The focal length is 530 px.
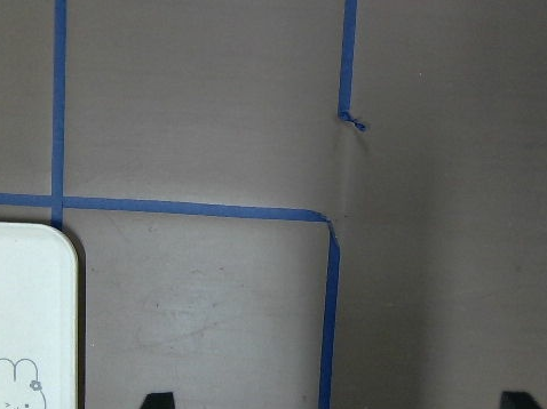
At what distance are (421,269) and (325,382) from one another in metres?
0.13

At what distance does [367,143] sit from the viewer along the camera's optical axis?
1.446 ft

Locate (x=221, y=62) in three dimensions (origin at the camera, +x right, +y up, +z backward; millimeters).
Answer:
(-43, 118, -442)

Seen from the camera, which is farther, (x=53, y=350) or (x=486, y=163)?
(x=53, y=350)

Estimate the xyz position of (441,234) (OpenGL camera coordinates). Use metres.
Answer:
(0.143, -0.026, -0.444)

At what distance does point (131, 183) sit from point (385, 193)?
215 mm

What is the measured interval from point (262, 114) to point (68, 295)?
0.23 metres

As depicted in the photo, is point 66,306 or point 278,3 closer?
point 278,3

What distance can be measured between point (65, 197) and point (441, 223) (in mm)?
320

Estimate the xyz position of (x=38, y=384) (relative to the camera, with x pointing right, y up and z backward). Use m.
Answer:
(-0.206, -0.159, -0.475)

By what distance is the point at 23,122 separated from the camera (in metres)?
0.46

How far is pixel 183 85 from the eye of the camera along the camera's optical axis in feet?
1.46

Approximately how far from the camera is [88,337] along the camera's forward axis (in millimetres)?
470

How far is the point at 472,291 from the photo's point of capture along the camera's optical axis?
0.45 m

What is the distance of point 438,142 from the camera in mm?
437

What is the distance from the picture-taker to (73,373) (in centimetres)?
47.0

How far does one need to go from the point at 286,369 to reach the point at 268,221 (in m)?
0.13

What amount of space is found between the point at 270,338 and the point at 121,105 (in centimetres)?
23.5

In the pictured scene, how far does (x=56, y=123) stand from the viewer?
455 mm

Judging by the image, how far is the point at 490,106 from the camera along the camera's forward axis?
43.2 cm
